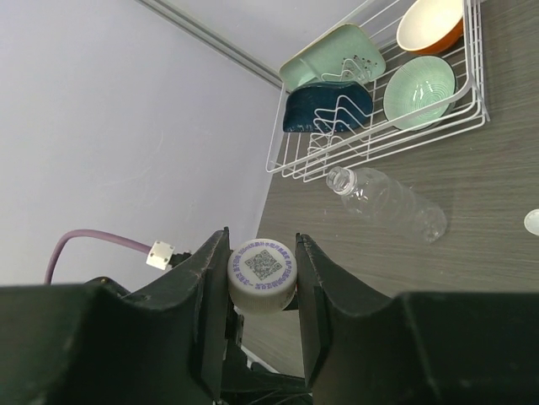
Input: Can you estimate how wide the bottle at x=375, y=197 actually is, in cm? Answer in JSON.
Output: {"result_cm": 6.0}
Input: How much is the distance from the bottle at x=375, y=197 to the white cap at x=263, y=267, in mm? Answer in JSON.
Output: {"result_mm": 292}
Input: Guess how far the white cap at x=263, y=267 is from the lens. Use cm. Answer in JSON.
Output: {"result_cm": 13.1}
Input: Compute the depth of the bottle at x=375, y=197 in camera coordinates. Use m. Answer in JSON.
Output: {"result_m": 0.392}
